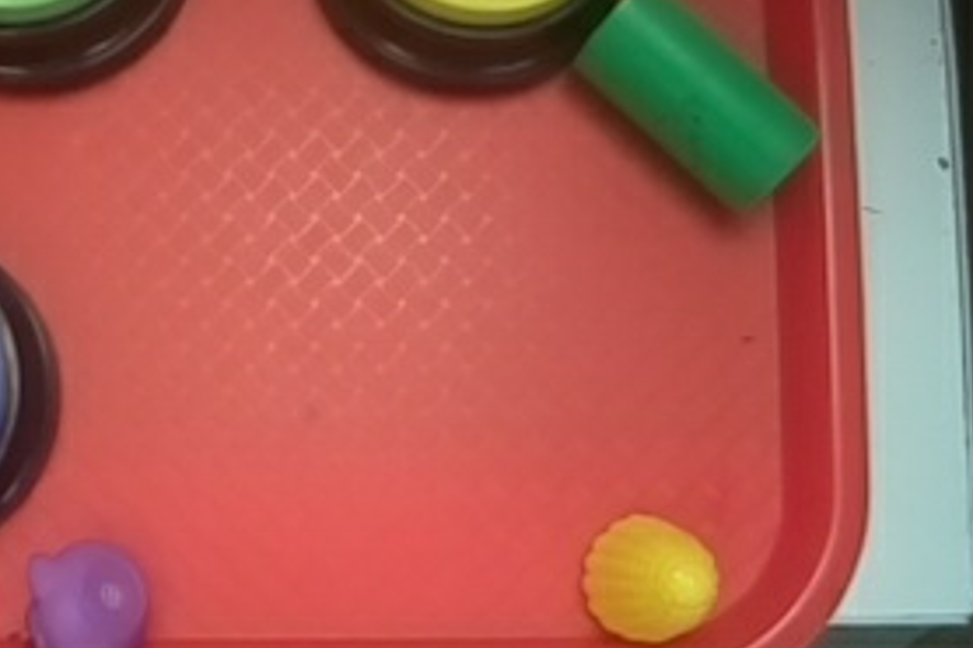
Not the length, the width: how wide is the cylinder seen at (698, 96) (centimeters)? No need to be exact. About 3 cm across.
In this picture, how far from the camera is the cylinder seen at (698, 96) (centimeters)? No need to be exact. It's 29 cm away.
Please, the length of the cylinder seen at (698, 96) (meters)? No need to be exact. Maybe 0.06 m.
